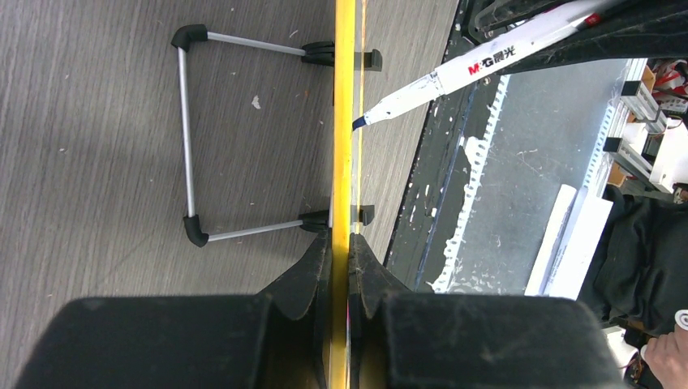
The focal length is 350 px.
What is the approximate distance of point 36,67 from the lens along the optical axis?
20.1 cm

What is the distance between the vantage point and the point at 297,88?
297mm

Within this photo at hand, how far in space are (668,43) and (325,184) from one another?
0.26 meters

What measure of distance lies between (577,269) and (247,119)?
64.8 centimetres

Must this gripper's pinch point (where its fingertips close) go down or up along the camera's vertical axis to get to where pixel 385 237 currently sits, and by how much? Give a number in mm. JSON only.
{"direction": "down", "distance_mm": 28}

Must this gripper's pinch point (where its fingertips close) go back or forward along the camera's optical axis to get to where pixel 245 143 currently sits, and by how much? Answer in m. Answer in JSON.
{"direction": "forward", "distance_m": 0.132}

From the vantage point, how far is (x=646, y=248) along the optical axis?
0.92m

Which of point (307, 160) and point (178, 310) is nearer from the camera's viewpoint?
point (178, 310)

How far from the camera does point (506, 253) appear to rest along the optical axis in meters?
0.56

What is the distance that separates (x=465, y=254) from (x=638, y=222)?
0.77 m

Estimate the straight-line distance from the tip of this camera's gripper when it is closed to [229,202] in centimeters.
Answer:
16.2

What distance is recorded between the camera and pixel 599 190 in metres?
0.71

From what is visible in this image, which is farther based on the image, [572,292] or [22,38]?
[572,292]

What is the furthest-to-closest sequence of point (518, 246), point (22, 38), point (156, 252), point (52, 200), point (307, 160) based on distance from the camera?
point (518, 246), point (307, 160), point (156, 252), point (52, 200), point (22, 38)

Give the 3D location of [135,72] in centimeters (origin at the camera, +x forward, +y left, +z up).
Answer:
(22.9, 13.7, 8.2)

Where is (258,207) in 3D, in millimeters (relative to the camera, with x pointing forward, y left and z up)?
(300, 73, -10)

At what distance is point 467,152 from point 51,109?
410mm

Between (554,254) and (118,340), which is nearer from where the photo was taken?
(118,340)

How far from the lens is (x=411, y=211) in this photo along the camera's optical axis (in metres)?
0.41

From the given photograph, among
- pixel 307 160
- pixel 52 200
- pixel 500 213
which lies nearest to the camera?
pixel 52 200

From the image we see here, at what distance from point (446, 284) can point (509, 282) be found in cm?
17.4

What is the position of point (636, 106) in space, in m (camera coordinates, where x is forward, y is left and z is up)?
(0.709, -0.599, 0.185)

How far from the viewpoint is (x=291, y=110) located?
0.30 meters

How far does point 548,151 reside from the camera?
1.852ft

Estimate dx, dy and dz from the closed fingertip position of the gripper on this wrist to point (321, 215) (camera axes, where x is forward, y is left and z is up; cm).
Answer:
(18.4, 1.8, -0.1)

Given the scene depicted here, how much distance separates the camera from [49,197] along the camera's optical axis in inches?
8.55

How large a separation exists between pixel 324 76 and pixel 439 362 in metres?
0.30
